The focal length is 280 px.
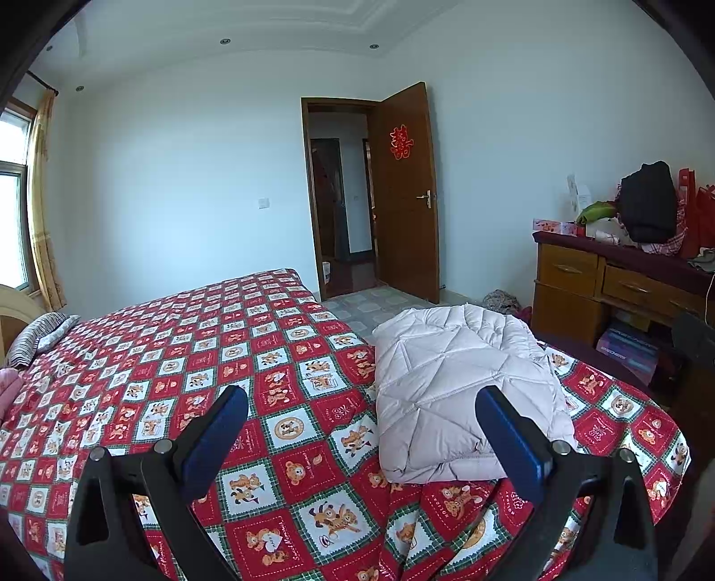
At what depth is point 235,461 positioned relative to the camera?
34.6 cm

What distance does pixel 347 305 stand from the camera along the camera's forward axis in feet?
8.48

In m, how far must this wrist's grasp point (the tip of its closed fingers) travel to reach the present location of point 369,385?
0.40

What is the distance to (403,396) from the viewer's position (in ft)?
1.14

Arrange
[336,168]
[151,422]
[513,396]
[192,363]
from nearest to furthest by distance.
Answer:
[513,396], [151,422], [192,363], [336,168]

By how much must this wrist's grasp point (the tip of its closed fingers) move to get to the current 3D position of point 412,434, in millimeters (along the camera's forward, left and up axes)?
(152, -59, -108)

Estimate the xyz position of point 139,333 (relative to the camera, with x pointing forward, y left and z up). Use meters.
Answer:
(0.843, 0.894, -0.103)

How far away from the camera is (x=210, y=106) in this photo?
167.2cm

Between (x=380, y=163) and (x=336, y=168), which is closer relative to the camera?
(x=380, y=163)

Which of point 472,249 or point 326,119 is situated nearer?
point 472,249

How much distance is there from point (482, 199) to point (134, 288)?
297.4 cm

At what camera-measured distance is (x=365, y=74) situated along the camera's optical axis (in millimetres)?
2206

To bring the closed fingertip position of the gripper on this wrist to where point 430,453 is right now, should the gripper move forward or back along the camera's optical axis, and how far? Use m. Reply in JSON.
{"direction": "forward", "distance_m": 0.126}

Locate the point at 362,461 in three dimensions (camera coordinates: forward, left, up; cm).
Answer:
(34.0, -0.3, -21.3)

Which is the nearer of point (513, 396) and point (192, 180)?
point (513, 396)

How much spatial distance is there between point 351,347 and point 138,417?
0.55 meters

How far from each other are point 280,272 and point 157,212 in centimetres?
142.9

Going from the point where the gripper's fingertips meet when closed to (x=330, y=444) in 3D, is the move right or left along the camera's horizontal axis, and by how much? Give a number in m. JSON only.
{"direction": "left", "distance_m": 0.045}

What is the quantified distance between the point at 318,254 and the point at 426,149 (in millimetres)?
1397

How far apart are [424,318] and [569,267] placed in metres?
0.76

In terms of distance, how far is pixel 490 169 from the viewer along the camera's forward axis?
5.471ft

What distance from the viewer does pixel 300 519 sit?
0.26m

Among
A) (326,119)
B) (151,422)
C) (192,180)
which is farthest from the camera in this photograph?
(326,119)

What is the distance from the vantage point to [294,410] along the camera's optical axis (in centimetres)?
46.2

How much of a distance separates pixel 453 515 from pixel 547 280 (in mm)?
1045

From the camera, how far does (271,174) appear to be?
2160mm

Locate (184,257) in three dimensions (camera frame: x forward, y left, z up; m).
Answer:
(1.982, 1.512, 0.430)
